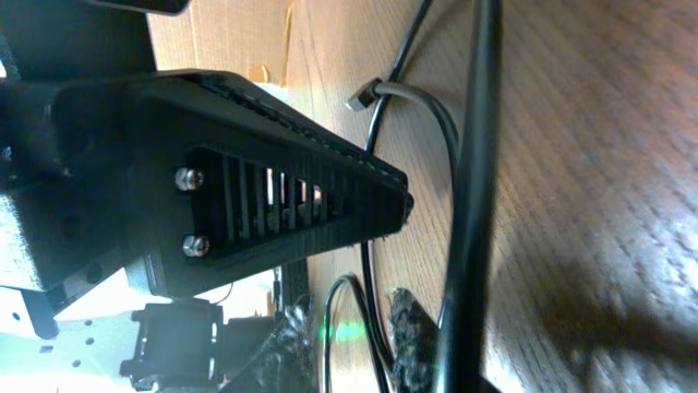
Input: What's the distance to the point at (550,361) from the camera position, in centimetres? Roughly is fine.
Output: Roughly 7cm.
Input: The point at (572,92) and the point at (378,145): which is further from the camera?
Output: The point at (378,145).
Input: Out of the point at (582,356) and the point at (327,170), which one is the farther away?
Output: The point at (327,170).
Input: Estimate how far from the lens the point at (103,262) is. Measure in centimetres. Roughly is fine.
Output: Roughly 10cm.
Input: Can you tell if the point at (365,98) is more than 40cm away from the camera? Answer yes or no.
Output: No.
